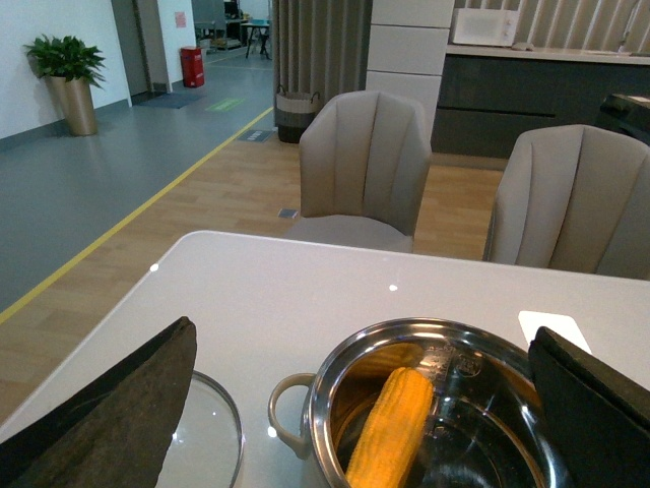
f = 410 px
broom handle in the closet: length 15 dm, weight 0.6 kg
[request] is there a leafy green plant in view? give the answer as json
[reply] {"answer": "yes"}
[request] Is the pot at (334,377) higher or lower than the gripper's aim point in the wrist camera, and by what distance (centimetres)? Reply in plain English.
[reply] In the wrist camera image, the vertical offset of the pot at (334,377) from the gripper's pointing line is 21.5 centimetres down.
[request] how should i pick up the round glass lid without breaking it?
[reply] grip it gently, don't drop it
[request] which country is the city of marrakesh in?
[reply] morocco
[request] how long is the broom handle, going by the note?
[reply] 15 dm
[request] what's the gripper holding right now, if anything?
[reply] it doesn't look like it's holding anything.
